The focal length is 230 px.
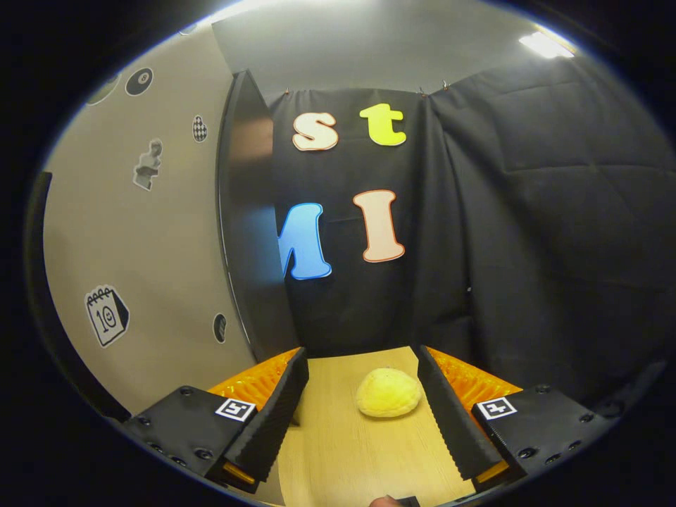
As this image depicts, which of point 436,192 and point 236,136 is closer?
point 236,136

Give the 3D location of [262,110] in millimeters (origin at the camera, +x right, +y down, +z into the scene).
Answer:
(-219, -440, 471)

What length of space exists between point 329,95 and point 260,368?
3.875 ft

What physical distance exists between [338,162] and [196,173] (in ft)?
2.23

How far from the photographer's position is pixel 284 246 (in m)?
0.78

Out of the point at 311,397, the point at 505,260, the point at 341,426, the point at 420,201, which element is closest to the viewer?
the point at 341,426

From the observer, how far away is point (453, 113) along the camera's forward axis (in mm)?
731

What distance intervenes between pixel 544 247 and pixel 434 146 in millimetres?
651

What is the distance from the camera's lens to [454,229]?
79.6 centimetres

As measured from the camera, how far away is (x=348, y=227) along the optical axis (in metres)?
0.83

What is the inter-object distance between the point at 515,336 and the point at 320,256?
842 mm

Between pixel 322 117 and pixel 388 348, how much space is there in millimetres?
1151

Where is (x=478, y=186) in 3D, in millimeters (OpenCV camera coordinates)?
(538, -302, 718)

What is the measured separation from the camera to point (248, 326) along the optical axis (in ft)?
1.11

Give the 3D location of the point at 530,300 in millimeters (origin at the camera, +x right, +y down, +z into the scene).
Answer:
(689, 190, 576)

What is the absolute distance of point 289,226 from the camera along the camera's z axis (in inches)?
30.74

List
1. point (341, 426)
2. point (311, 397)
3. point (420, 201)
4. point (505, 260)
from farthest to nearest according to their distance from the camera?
point (420, 201), point (505, 260), point (311, 397), point (341, 426)

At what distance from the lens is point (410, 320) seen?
845mm

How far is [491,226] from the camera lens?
27.36 inches

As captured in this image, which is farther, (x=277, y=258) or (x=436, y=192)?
(x=436, y=192)

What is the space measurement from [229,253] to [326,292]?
54.4cm

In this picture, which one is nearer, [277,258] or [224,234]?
[224,234]

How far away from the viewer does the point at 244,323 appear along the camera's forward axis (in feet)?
1.10
